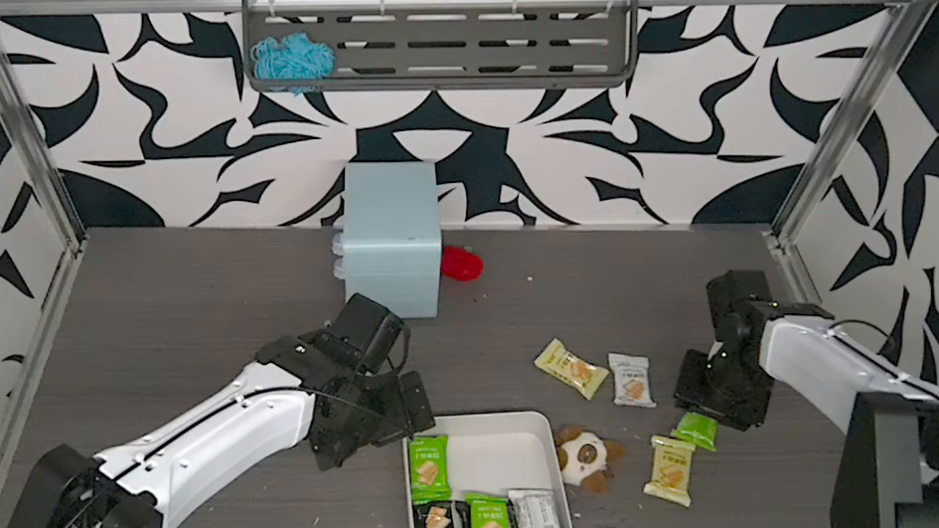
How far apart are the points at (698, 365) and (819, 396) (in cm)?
27.2
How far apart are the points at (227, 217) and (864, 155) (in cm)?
96.5
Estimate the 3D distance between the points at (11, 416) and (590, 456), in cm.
79.7
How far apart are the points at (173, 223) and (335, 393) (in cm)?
72.8
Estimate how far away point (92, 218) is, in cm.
125.2
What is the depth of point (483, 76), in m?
0.956
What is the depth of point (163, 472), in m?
0.492
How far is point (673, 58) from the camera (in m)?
1.033
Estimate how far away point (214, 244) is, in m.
1.236
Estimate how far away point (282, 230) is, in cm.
125.2
